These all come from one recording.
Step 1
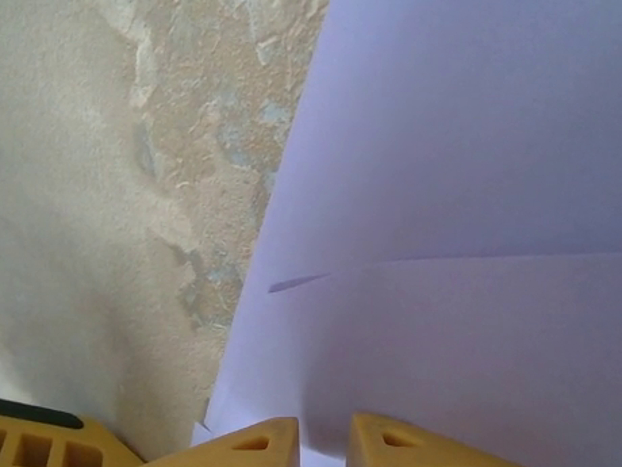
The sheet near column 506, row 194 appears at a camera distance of 64 mm.
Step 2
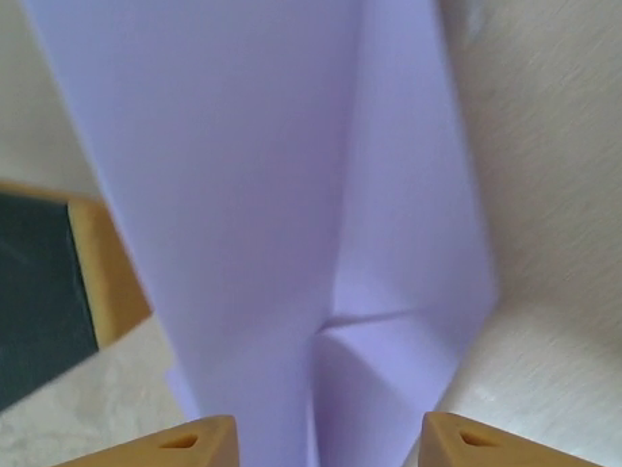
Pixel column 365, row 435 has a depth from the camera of 143 mm.
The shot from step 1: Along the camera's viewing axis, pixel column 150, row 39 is 96 mm out.
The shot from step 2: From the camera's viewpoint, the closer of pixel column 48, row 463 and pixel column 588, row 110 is pixel column 588, row 110.
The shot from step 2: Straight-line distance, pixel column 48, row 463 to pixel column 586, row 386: 243 mm.
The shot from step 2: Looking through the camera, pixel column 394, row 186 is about 131 mm away.
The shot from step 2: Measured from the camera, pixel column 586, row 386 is 110 mm away.
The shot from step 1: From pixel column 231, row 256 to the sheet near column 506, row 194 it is 52 mm.
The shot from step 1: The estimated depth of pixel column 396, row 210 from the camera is 74 mm.
